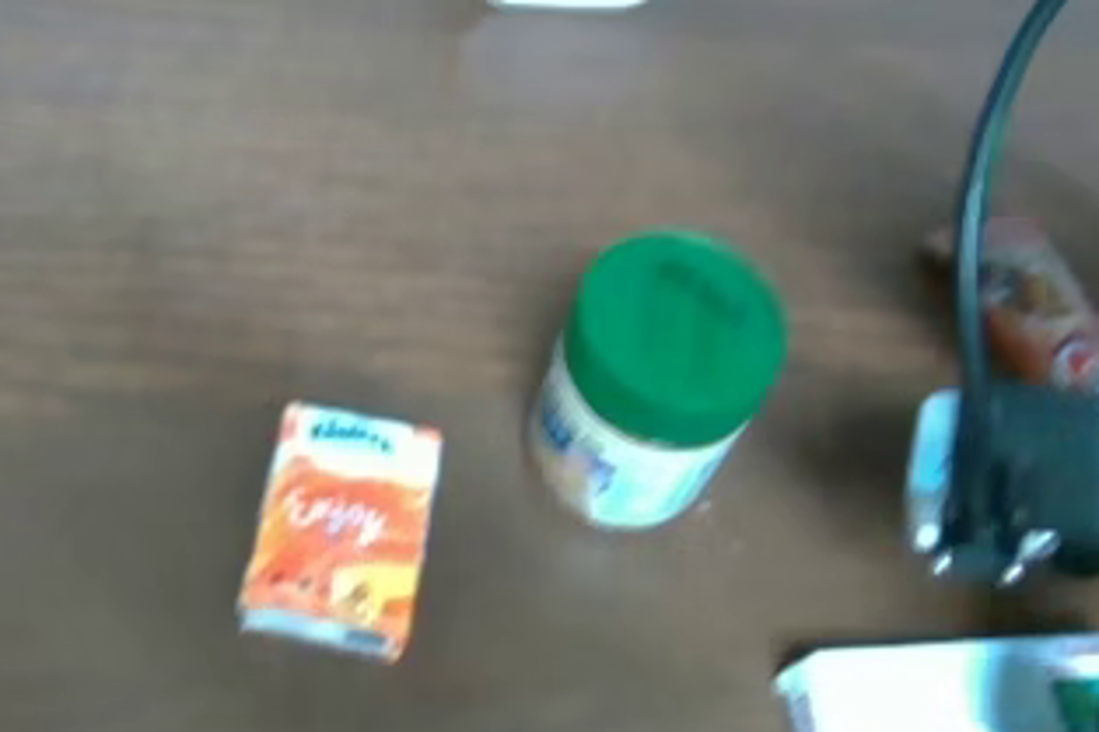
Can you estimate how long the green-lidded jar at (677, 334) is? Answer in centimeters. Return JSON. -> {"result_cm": 10.0}
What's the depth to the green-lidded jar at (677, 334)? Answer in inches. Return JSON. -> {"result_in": 13.4}
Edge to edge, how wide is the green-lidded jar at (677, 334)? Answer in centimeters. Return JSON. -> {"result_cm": 6.1}
